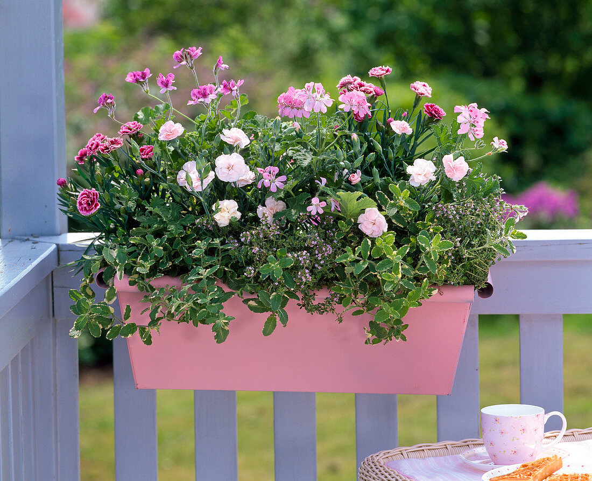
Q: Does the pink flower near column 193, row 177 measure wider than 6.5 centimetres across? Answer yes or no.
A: No
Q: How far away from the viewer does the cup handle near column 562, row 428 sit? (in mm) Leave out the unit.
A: 1330
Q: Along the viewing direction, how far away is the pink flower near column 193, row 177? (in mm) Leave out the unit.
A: 1216
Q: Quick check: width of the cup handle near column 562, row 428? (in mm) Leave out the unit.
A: 30
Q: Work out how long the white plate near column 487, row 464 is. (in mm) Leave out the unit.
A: 150
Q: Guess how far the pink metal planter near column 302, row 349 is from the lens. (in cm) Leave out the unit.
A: 133.2
